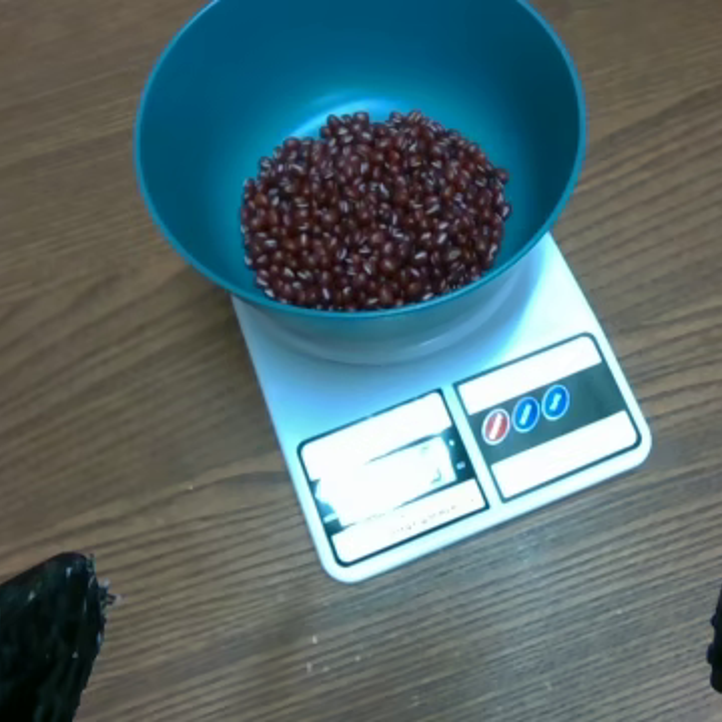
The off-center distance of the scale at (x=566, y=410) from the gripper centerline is 6.5 centimetres right.
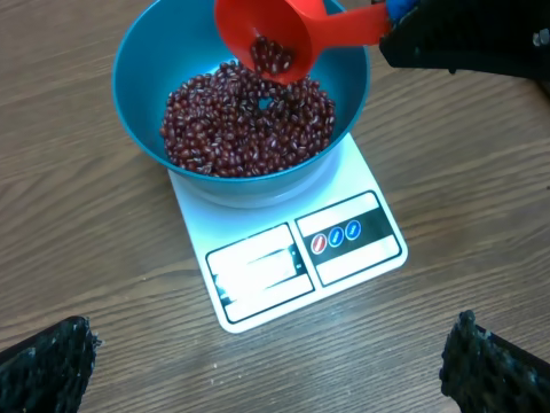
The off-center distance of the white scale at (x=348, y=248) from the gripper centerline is 5.6 centimetres right.
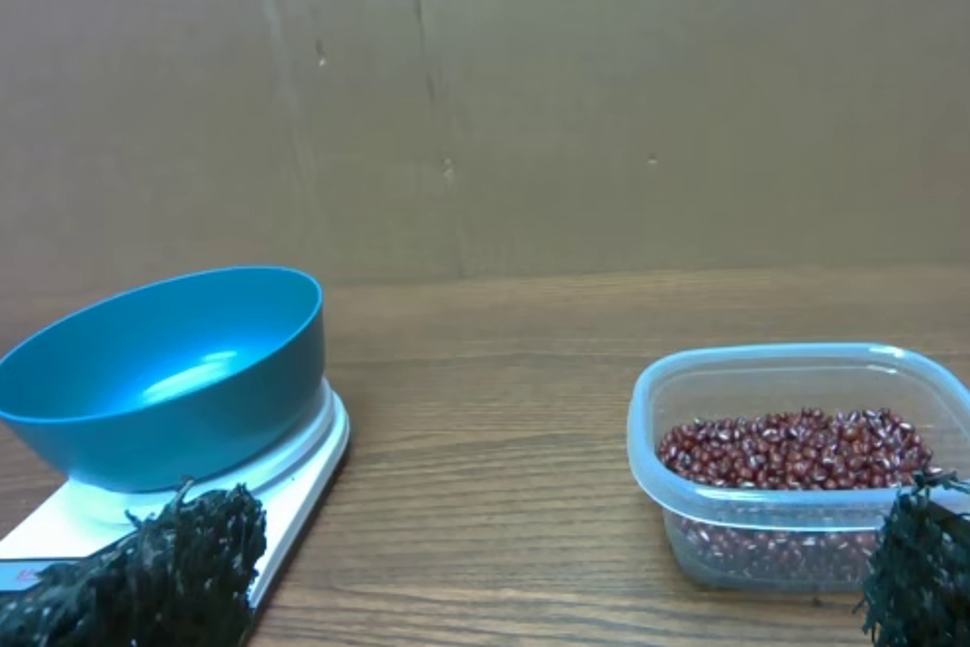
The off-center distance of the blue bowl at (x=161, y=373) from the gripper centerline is 27.5 centimetres left.
